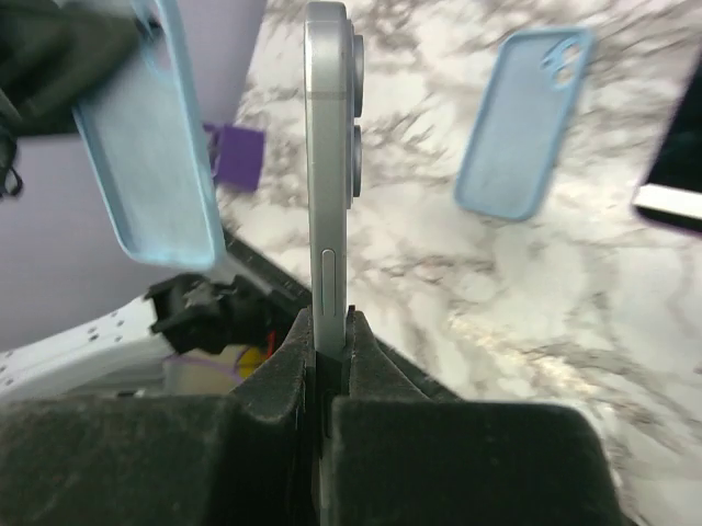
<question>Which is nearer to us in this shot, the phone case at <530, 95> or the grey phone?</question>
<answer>The grey phone.</answer>
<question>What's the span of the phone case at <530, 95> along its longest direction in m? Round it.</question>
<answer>Approx. 0.15 m.</answer>
